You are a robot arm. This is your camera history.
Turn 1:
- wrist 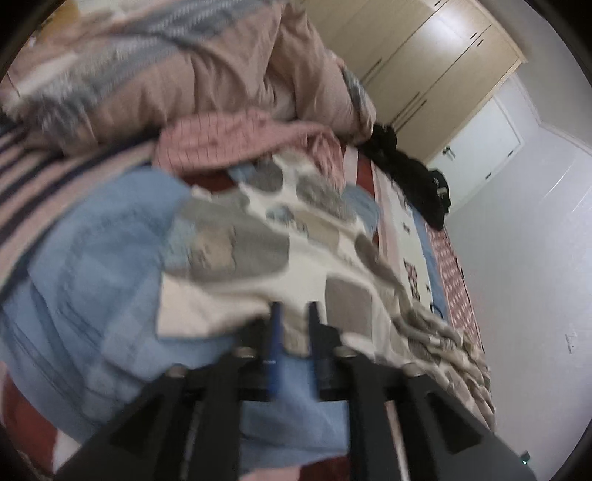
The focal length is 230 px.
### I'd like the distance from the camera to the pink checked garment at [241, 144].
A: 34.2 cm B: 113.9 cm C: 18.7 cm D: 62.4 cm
A

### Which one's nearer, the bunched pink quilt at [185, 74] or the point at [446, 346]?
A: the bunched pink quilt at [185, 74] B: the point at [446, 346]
A

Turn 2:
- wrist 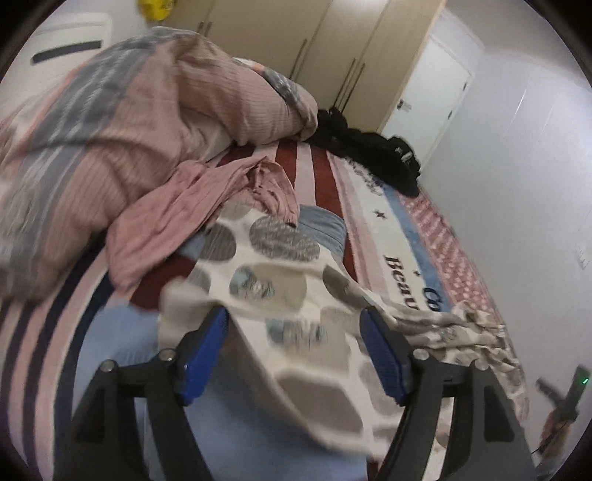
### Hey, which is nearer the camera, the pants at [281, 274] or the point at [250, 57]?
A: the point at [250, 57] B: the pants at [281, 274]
B

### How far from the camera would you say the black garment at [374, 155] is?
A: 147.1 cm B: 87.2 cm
B

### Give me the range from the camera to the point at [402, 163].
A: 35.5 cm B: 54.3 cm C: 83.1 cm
C

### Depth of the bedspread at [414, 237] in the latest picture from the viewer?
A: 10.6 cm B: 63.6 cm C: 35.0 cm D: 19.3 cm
B

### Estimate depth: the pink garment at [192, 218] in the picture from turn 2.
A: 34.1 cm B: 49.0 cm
A

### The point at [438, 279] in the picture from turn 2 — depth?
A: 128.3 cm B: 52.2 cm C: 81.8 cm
B

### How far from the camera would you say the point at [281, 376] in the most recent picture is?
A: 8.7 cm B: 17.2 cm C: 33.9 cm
B

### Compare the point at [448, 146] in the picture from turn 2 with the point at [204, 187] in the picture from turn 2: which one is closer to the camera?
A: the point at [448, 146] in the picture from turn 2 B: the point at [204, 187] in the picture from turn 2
B

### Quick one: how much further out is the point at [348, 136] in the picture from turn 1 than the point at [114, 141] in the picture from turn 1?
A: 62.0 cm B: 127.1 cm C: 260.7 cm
A

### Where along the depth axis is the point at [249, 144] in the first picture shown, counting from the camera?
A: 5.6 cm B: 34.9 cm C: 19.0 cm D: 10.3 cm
B

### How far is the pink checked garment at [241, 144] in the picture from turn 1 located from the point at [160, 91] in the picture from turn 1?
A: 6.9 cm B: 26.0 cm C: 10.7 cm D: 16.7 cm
D

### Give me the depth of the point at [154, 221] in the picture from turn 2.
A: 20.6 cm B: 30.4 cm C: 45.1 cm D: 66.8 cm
B

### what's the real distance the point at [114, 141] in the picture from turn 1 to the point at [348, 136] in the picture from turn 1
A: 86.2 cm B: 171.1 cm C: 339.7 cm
A

